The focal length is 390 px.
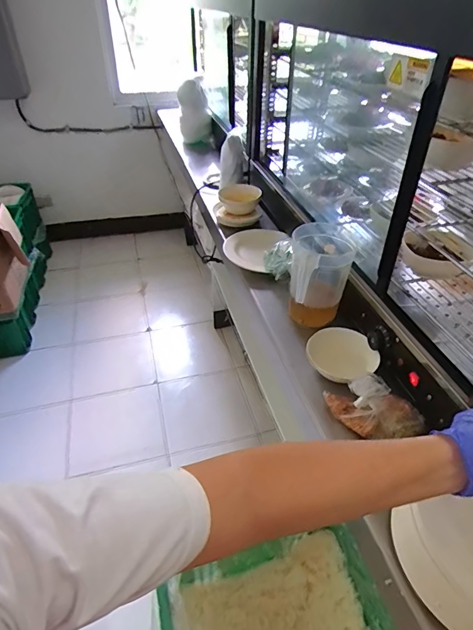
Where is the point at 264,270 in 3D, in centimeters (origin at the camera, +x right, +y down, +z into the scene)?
(7.7, -12.4, 108.5)

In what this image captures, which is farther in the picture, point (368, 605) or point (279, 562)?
point (279, 562)

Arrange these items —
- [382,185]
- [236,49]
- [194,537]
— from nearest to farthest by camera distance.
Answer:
[194,537] → [382,185] → [236,49]

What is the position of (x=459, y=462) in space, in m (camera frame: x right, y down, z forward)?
(0.211, 0.140, 0.373)

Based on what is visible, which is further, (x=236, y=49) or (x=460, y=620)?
(x=236, y=49)

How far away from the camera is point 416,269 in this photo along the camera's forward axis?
2.696 feet

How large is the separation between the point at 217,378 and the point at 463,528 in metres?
1.59

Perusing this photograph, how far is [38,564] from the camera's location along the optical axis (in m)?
0.20

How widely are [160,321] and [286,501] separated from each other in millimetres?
2117

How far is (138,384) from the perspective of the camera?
79.50 inches

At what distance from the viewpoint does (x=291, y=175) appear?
1.49 metres

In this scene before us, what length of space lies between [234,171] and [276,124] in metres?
0.23

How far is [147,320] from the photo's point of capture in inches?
92.35

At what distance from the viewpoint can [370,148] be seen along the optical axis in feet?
3.38

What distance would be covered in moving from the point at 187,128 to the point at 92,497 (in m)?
2.22

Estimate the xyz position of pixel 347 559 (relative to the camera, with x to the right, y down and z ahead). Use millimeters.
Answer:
(205, 452, 726)

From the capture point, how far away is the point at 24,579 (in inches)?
7.47

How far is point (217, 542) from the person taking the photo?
315 millimetres

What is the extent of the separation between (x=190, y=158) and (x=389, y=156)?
1.30 meters

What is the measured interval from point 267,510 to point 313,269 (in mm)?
560

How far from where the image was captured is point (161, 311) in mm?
2421

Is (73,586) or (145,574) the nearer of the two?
(73,586)

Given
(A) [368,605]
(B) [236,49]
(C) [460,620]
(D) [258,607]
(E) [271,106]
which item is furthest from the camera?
(B) [236,49]
